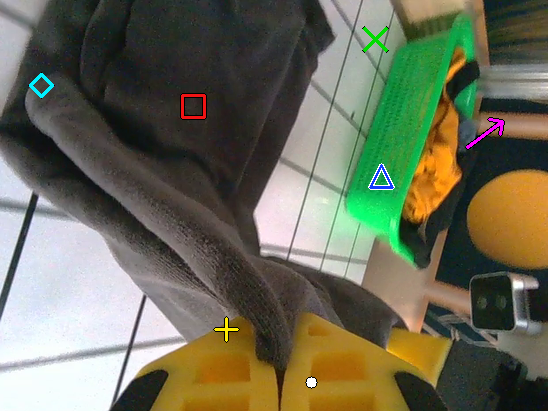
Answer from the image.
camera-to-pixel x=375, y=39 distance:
0.51 metres
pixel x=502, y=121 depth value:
0.69 metres
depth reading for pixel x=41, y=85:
0.19 metres
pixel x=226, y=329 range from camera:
0.08 metres
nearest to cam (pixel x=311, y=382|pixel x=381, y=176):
Pixel x=311, y=382
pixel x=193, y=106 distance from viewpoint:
0.27 metres
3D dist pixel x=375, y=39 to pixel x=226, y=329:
0.54 metres
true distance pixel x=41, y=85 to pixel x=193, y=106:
0.10 metres
